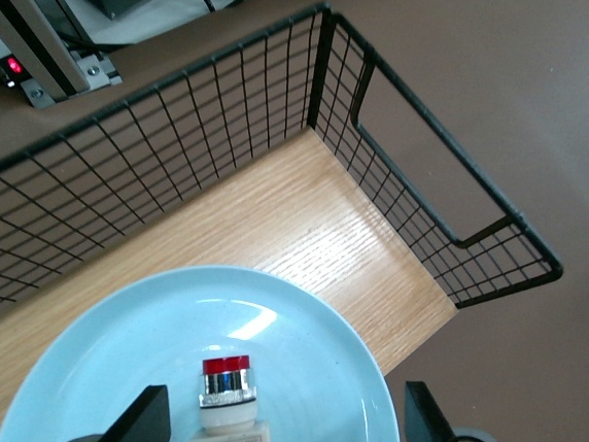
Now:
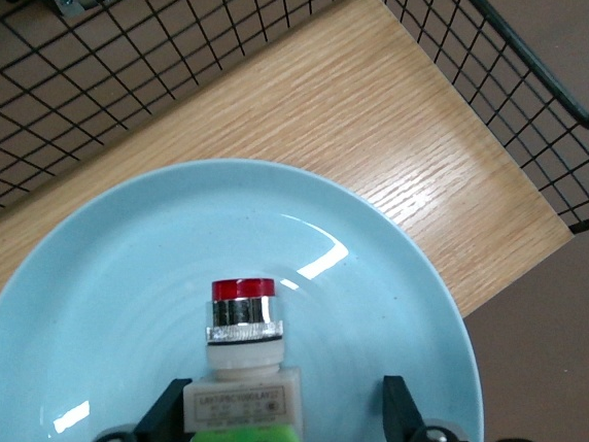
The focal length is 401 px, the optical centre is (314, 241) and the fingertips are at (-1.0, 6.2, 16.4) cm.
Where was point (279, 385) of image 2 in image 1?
[257, 435]
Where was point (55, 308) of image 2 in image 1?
[67, 386]
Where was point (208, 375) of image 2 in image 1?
[201, 431]
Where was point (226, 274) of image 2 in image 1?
[209, 351]
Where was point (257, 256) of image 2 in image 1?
[232, 335]
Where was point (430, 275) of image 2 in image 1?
[361, 346]
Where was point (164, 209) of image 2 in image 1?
[158, 302]
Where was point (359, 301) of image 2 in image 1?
[311, 366]
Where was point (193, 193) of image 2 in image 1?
[182, 288]
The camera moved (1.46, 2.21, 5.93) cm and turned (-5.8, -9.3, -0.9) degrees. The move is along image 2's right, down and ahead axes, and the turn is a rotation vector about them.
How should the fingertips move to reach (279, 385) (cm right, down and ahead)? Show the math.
Same point in image 1: (257, 435)
Lens distortion: small
Corrected for the turn = (257, 435) rotated by (5.8, 9.3, 0.9) degrees = (321, 385)
Parallax in x = 321 - 279 = 42 px
Pixels from centre = 321 - 314 = 7 px
Depth = (focal length · move right - pixels from centre · move ahead) / parallax = (401 · 1.46 - 7 · 5.93) / 42 = (585.46 - 41.51) / 42 = 543.95 / 42 = 13.0 cm
Right of the camera = (x - centre x) · depth / focal length = (279 - 314) · 13.0 / 401 = -1.1 cm
Down from the camera = (y - centre y) · depth / focal length = (385 - 241) · 13.0 / 401 = 4.7 cm
Offset = (right, down, depth) - fingertips = (-1.1, 4.7, 13.0) - (-1.0, 6.2, 16.4) = (-0.1, -1.5, -3.4) cm
Between the fingers? no
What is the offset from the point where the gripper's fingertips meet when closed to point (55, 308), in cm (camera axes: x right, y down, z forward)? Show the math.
Same point in image 1: (67, 386)
Lens distortion: small
Corrected for the turn = (67, 386) rotated by (5.8, 9.3, 0.9) degrees = (153, 329)
Parallax in x = 153 - 55 = 98 px
Pixels from centre = 153 - 314 = -161 px
Depth = (focal length · move right - pixels from centre · move ahead) / parallax = (401 · 1.46 - (-161) · 5.93) / 98 = (585.46 - (-954.73)) / 98 = 1540.19 / 98 = 15.7 cm
Right of the camera ≈ -10.3 cm
Down from the camera ≈ 2.7 cm
Offset = (right, down, depth) - fingertips = (-10.3, 2.7, 15.7) - (-1.0, 6.2, 16.4) = (-9.3, -3.5, -0.7) cm
Between the fingers? no
